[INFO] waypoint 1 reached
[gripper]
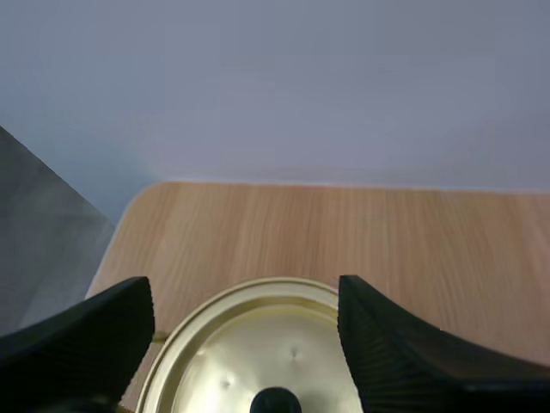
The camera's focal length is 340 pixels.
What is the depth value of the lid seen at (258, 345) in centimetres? It's 22.4 cm away.
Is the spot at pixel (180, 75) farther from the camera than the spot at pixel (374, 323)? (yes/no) Yes.
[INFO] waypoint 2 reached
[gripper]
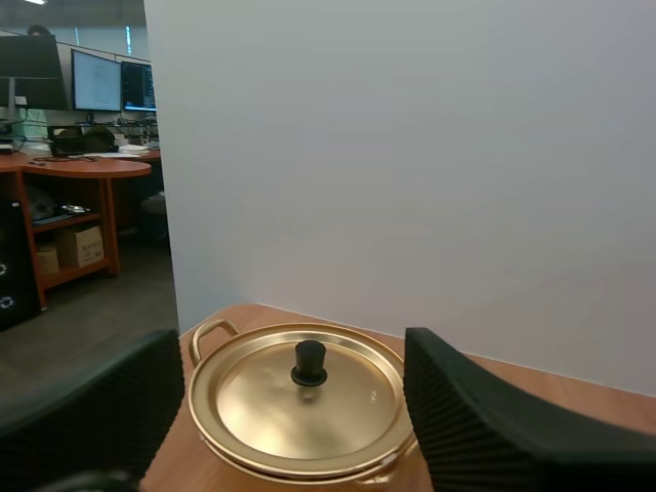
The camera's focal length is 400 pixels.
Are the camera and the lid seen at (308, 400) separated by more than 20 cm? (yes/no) Yes.
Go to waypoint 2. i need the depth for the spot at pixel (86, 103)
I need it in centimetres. I'd estimate 271.3 cm.
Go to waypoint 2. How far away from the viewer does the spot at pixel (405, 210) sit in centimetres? 46.4 cm.
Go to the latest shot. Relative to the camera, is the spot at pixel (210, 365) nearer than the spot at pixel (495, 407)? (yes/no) No.
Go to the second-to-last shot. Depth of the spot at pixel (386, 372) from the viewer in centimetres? The spot at pixel (386, 372) sits about 7.6 cm away.
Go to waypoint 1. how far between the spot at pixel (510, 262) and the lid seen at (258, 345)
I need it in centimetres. 24.9 cm
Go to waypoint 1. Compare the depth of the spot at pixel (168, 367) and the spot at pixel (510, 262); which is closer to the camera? The spot at pixel (168, 367), I think.
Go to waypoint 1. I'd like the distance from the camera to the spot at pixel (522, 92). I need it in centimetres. Looks like 24.3 cm.
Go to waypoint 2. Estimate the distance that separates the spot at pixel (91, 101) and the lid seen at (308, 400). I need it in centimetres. Estimated: 320.2 cm.
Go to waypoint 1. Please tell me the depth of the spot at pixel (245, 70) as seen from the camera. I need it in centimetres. 25.9 cm.
